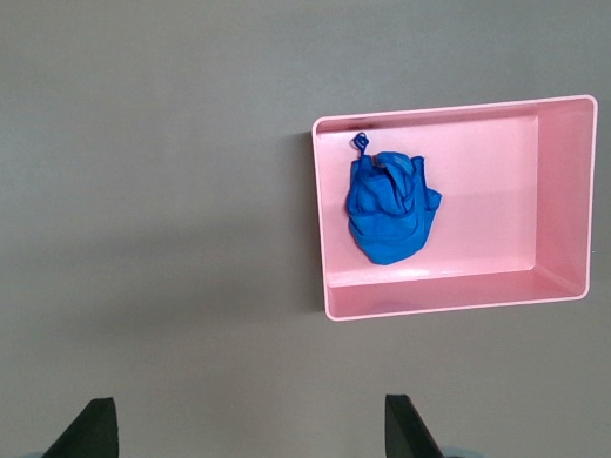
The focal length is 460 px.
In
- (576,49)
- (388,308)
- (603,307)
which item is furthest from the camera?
(603,307)

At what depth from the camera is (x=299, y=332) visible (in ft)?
2.163

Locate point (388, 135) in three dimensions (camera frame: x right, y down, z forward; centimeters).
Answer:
(11.0, -12.5, 61.6)

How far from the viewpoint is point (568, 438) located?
71.4cm

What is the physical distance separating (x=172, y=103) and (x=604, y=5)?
0.570 meters

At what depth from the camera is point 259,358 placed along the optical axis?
663 mm

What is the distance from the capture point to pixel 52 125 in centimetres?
58.9

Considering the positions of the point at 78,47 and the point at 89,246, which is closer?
the point at 78,47

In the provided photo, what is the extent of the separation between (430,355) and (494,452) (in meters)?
0.199

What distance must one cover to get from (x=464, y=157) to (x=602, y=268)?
262 millimetres

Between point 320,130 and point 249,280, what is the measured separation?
0.745ft

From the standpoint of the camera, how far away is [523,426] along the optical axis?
707mm

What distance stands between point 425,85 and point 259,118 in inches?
8.80

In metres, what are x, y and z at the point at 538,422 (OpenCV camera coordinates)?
(0.358, 0.297, 0.707)

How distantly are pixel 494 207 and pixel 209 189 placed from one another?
392 mm

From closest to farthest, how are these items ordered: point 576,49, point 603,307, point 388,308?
point 388,308
point 576,49
point 603,307

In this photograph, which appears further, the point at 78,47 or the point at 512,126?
the point at 512,126

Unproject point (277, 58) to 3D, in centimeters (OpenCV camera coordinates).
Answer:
(-3.6, -22.1, 59.2)

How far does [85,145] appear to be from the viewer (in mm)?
596

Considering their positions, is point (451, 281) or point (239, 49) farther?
point (451, 281)

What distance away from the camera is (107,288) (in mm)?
631

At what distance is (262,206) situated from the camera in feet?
2.049

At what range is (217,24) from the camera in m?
0.580
